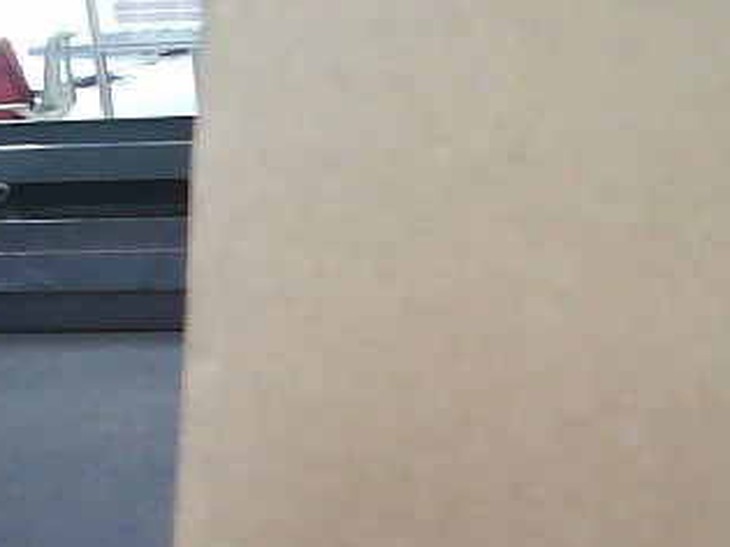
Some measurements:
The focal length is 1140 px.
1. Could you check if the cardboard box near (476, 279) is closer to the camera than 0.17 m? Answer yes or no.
yes
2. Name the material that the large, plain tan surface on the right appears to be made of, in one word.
Cardboard
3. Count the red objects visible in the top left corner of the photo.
There is one red object in the top left corner.
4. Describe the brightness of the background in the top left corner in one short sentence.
The background there is very bright and overexposed.
